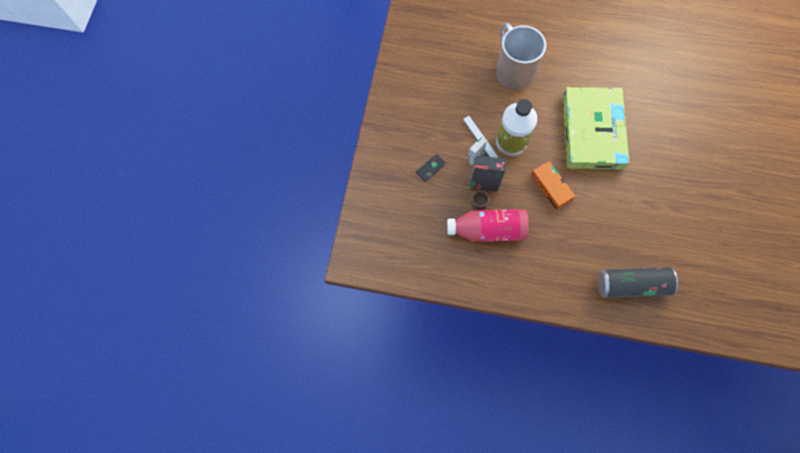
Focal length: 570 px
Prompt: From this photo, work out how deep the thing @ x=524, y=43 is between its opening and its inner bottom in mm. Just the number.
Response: 100

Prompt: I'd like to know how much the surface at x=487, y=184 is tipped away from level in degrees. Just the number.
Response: 90

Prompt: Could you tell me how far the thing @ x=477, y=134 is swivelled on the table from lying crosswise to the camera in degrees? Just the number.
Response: 59

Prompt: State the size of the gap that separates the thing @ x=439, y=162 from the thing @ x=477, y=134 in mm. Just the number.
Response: 85

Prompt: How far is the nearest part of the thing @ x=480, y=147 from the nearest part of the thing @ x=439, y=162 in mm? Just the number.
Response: 45

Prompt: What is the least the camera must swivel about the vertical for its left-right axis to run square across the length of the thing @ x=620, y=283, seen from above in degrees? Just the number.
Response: 87

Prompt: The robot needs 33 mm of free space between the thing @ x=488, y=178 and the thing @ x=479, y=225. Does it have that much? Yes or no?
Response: Yes

